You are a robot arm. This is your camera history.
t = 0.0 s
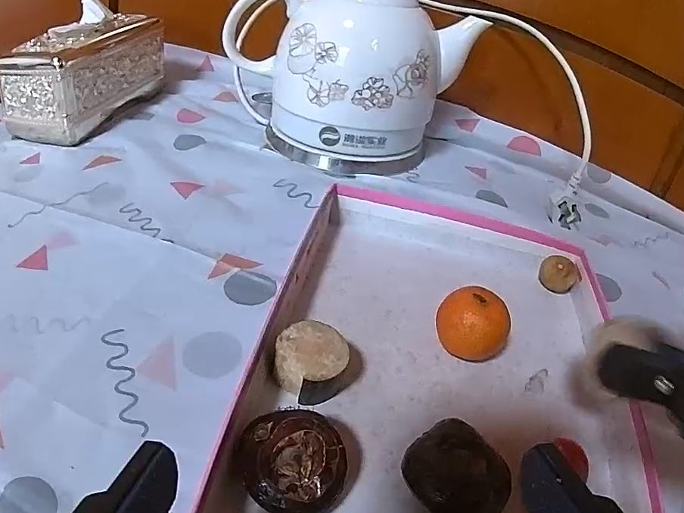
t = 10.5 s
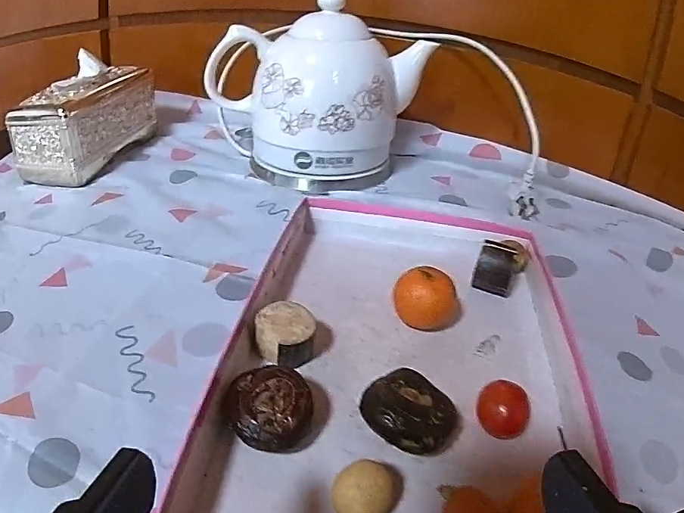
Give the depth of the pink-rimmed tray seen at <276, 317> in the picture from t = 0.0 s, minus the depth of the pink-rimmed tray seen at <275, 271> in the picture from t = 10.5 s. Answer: -0.087 metres
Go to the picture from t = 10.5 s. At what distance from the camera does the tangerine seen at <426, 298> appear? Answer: 0.273 metres
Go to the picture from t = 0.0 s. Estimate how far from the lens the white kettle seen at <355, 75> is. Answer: 0.331 metres
